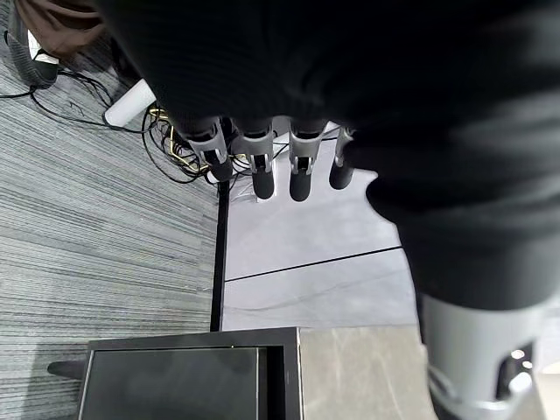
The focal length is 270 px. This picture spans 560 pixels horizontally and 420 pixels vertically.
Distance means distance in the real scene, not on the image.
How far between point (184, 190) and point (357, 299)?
659 millimetres

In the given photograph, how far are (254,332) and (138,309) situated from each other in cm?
57.4

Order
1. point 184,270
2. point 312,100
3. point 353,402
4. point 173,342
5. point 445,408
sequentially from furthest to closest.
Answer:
1. point 184,270
2. point 173,342
3. point 353,402
4. point 445,408
5. point 312,100

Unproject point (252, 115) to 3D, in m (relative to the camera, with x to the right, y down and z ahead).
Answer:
(-0.009, -0.030, 0.073)

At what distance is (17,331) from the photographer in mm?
519

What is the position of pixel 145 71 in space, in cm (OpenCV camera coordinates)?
(-3.3, -3.6, 6.4)

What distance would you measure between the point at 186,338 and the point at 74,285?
448 mm

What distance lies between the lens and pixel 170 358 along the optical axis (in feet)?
1.142

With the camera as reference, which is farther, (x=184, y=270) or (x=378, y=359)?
(x=184, y=270)

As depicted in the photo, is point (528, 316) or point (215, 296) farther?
point (215, 296)

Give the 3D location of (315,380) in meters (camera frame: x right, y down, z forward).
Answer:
(0.027, 0.140, 0.249)

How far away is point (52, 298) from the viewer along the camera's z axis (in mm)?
579

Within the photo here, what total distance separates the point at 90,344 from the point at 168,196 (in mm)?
517

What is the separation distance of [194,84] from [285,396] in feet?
0.898

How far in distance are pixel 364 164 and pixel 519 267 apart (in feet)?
0.125

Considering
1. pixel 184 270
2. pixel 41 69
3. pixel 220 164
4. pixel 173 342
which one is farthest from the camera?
pixel 184 270

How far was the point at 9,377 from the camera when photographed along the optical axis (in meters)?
0.492

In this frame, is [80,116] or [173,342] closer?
[173,342]

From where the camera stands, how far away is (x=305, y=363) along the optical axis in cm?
25.8

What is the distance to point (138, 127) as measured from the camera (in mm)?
834

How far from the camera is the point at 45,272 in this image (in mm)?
578

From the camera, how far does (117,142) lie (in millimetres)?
773

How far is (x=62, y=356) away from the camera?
1.880 feet
